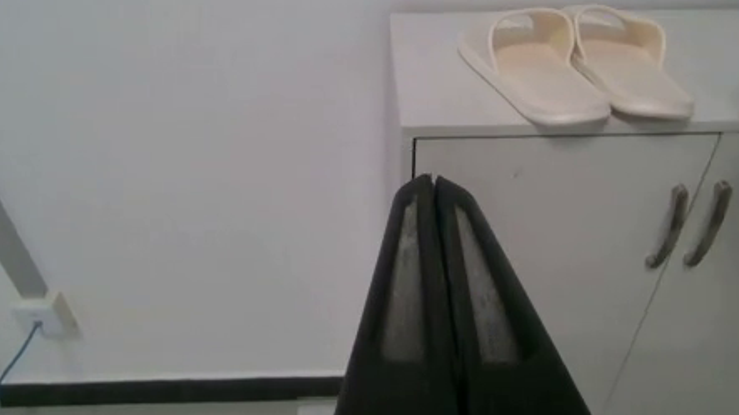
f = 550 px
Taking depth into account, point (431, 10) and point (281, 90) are 17.7 centimeters apart.
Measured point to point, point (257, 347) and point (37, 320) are 30.3 centimeters apart.
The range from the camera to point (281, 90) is 59.5 centimeters.
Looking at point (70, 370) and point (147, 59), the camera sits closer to point (147, 59).
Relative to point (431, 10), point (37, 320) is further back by 22.1 centimeters.
